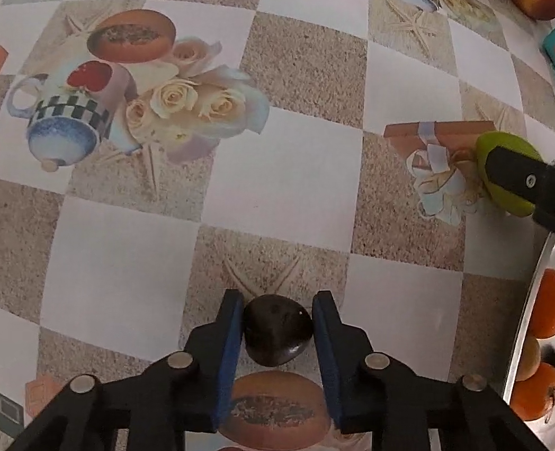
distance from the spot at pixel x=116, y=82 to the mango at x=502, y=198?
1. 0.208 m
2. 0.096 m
1
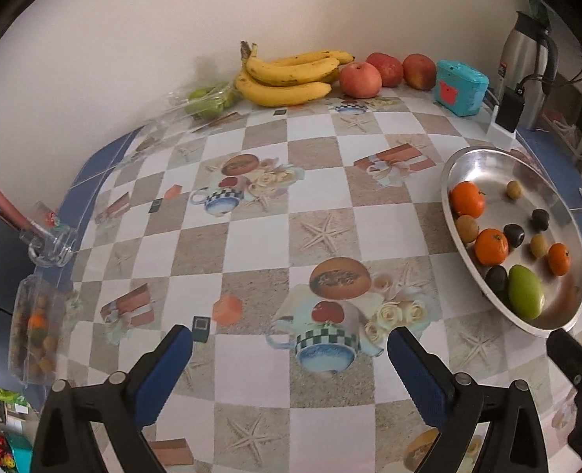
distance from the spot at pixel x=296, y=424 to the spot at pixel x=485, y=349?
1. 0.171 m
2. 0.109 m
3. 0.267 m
1
